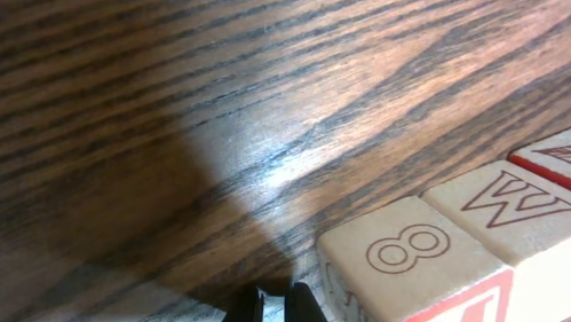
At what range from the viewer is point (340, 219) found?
9.4 cm

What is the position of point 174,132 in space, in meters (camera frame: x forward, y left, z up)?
(0.069, 0.021, 0.005)

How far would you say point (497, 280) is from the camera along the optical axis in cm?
7.7

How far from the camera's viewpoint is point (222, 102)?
0.230ft

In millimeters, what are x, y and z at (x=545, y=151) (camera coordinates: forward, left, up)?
(105, -71, 2)

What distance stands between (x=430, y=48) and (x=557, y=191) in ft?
0.158

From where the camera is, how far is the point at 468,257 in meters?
0.081

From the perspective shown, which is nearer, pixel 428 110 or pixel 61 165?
pixel 61 165

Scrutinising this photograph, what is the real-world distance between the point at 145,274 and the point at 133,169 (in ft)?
0.085

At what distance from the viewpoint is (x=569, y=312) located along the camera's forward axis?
0.095m

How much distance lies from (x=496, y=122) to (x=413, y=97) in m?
0.030

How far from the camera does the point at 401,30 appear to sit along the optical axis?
0.078 metres

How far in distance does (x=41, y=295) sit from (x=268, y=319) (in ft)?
0.181

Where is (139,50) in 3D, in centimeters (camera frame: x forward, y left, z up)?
(6.1, 2.5, 1.8)

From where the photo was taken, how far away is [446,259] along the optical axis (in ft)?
0.266

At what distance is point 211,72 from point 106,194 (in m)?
0.030

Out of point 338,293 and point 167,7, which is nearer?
point 167,7

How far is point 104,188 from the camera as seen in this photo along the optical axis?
0.068 metres

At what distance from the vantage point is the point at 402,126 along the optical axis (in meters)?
0.089
